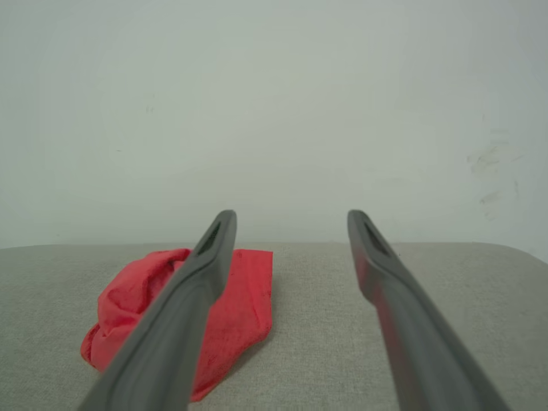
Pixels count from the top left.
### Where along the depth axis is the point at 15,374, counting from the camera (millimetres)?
Approximately 279 millimetres.

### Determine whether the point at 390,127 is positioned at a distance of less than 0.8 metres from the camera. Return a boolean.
true

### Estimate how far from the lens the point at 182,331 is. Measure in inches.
It's 2.7 inches away.

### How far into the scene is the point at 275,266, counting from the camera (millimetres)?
Depth: 428 millimetres.

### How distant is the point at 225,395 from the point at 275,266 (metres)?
It's about 0.204 metres.

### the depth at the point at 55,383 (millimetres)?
About 267 millimetres.

